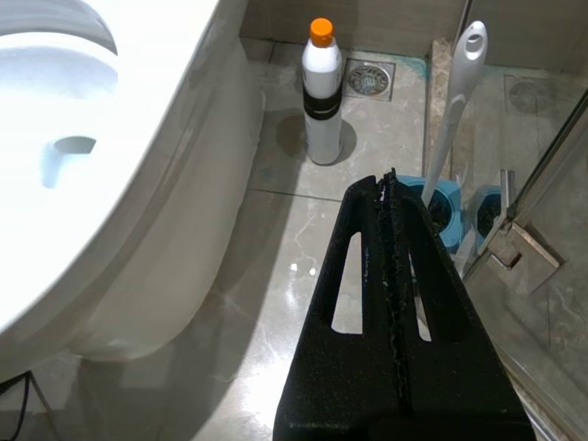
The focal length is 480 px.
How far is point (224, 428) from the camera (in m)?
0.65
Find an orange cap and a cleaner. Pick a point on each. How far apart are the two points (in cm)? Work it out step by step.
Orange cap: pixel (322, 30), depth ≈ 63.1 cm
Cleaner: pixel (322, 67), depth ≈ 65.3 cm
Offset across the image ≈ 4.2 cm
Depth offset = 65.3 - 63.1 = 2.2 cm
Distance = √(offset across the image² + depth offset²) = √(4.2² + 2.2²) = 4.7 cm
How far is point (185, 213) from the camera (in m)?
0.63
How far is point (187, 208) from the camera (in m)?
0.64
